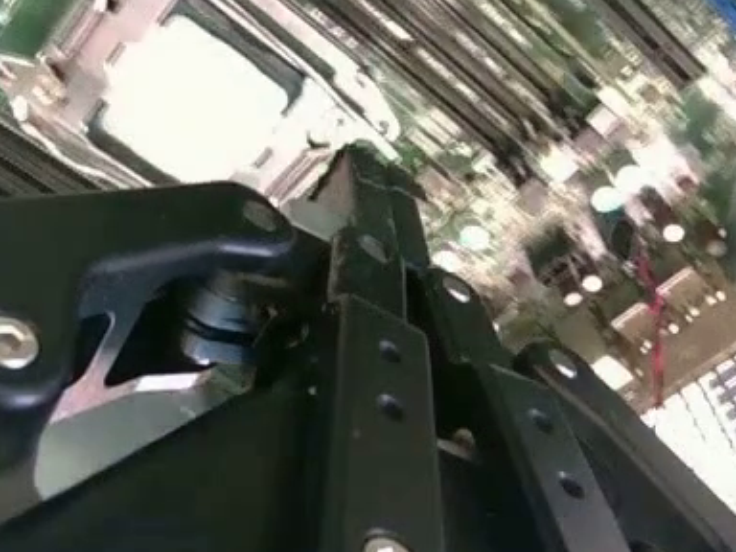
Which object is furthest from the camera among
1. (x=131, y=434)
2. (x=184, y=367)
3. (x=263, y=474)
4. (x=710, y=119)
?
(x=131, y=434)

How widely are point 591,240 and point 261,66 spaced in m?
0.119

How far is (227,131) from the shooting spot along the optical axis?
213mm

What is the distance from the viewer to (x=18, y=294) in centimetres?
7.4

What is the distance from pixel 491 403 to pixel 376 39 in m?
0.136

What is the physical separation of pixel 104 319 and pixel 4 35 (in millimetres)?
148

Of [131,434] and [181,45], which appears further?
[131,434]

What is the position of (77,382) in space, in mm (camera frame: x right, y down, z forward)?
(-35, 13, 89)

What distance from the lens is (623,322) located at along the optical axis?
0.829 feet

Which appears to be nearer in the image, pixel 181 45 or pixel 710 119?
pixel 181 45

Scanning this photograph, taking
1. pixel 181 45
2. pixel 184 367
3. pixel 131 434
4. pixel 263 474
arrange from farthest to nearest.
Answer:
pixel 131 434 → pixel 181 45 → pixel 184 367 → pixel 263 474

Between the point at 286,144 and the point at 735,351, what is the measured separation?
5.76 inches

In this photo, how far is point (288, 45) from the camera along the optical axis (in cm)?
20.4

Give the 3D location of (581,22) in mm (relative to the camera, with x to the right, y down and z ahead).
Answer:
(57, -68, 204)

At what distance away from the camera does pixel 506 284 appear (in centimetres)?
26.0

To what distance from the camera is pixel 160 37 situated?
0.643 ft

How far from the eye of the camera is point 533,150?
0.216m

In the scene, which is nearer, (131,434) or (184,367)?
(184,367)

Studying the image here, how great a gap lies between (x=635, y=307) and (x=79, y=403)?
0.654 ft

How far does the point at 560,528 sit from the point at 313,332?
39 millimetres

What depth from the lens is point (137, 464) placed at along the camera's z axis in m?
0.069

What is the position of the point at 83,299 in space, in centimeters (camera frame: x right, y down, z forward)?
(-3.1, 0.3, 8.1)

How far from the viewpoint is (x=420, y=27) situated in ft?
0.669
